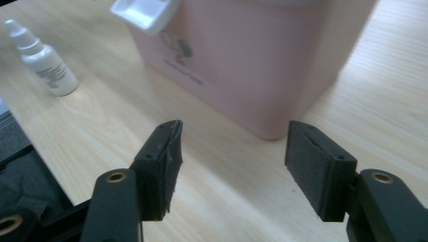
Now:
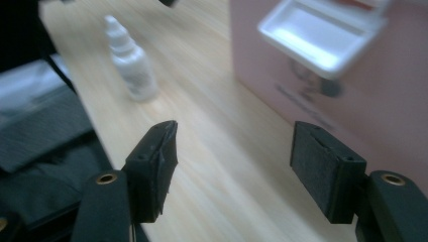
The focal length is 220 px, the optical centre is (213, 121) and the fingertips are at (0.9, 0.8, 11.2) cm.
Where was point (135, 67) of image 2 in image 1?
[46, 63]
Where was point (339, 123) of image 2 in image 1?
[204, 77]
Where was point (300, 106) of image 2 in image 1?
[181, 71]
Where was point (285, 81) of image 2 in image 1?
[166, 54]
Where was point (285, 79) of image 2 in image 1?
[165, 52]
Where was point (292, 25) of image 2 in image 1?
[136, 5]
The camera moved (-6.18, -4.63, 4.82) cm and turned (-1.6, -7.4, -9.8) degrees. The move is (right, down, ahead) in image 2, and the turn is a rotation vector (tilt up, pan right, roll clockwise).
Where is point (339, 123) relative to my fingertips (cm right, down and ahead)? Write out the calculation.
Match in image 1: (204, 77)
Lens distortion: small
Without the rotation = (204, 77) rotated by (1.6, 7.4, 9.8) degrees = (241, 72)
Disparity in x = 241 - 339 = -98 px
Pixels from centre = 241 - 213 = 28 px
Depth = (focal length × move right - pixels from centre × move ahead) / disparity = (220 × (-6.18) - 28 × 4.82) / (-98) = (-1359.6 - 134.96) / (-98) = -1494.56 / (-98) = 15.3 cm
Right of the camera = (x - centre x) × depth / focal length = (339 - 213) × 15.3 / 220 = 8.8 cm
Down from the camera = (y - centre y) × depth / focal length = (123 - 121) × 15.3 / 220 = 0.1 cm
From the fingertips = (right, down, depth) - fingertips = (8.8, 0.1, 15.3) - (0.9, 0.8, 11.2) = (7.9, -0.7, 4.1) cm
Would the fingertips close on that exact spot? no
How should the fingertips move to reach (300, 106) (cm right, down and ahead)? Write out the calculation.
Match in image 1: (181, 71)
Lens distortion: small
Without the rotation = (181, 71) rotated by (1.6, 7.4, 9.8) degrees = (219, 63)
Disparity in x = 219 - 300 = -81 px
Pixels from centre = 219 - 213 = 6 px
Depth = (focal length × move right - pixels from centre × move ahead) / disparity = (220 × (-6.18) - 6 × 4.82) / (-81) = (-1359.6 - 28.92) / (-81) = -1388.52 / (-81) = 17.1 cm
Right of the camera = (x - centre x) × depth / focal length = (300 - 213) × 17.1 / 220 = 6.8 cm
Down from the camera = (y - centre y) × depth / focal length = (106 - 121) × 17.1 / 220 = -1.2 cm
From the fingertips = (right, down, depth) - fingertips = (6.8, -1.2, 17.1) - (0.9, 0.8, 11.2) = (5.9, -2.0, 5.9) cm
Would the fingertips close on that exact spot? no
